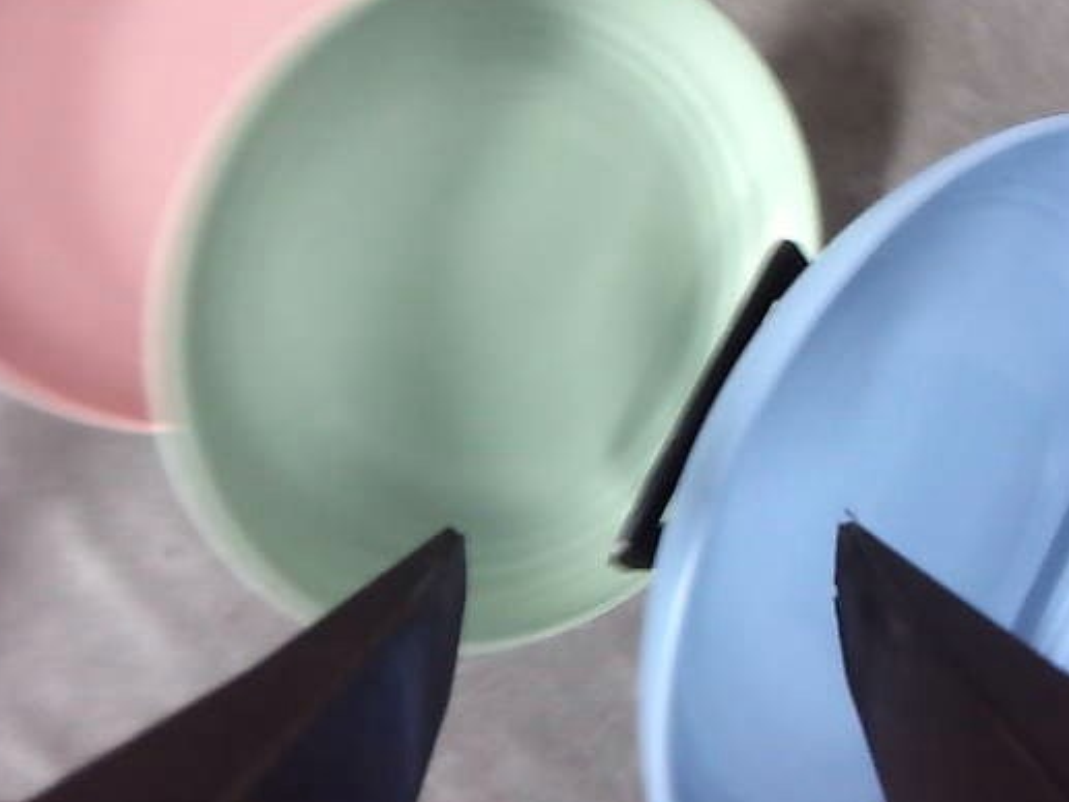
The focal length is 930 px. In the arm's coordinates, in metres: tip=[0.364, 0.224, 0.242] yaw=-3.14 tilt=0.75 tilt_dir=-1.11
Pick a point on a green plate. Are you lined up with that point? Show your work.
Green plate: at (464, 275)
Spot straight below the gripper: (696, 564)
Gap right in the image ≈ -0.095 m
Gap up in the image ≈ 0.083 m
Image right, in the arm's axes = (cos(yaw), sin(yaw)) = (cos(-3.14), sin(-3.14)) = (-1.000, -0.002)
Image up, in the arm's axes = (-sin(yaw), cos(yaw)) = (0.002, -1.000)
Move = gap right * image right + gap up * image up = -0.095 * (-1.000, -0.002) + 0.083 * (0.002, -1.000) = (0.095, -0.083) m
New position = tip + move = (0.364, 0.224) + (0.095, -0.083) = (0.459, 0.141) m
Distance to move = sqrt(0.095^2 + (-0.083)^2) = 0.126 m
Lined up (within 0.02 m)? 0.126 >= 0.02, so no
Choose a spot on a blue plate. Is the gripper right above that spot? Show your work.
Blue plate: at (958, 484)
Spot straight below the gripper: (696, 564)
Gap right in the image ≈ 0.033 m
Gap up in the image ≈ 0.023 m
Image right, in the arm's axes = (cos(yaw), sin(yaw)) = (cos(-3.14), sin(-3.14)) = (-1.000, -0.002)
Image up, in the arm's axes = (-sin(yaw), cos(yaw)) = (0.002, -1.000)
Move = gap right * image right + gap up * image up = 0.033 * (-1.000, -0.002) + 0.023 * (0.002, -1.000) = (-0.033, -0.023) m
New position = tip + move = (0.364, 0.224) + (-0.033, -0.023) = (0.331, 0.201) m
Distance to move = sqrt((-0.033)^2 + (-0.023)^2) = 0.040 m
Lined up (within 0.02 m)? 0.040 >= 0.02, so no
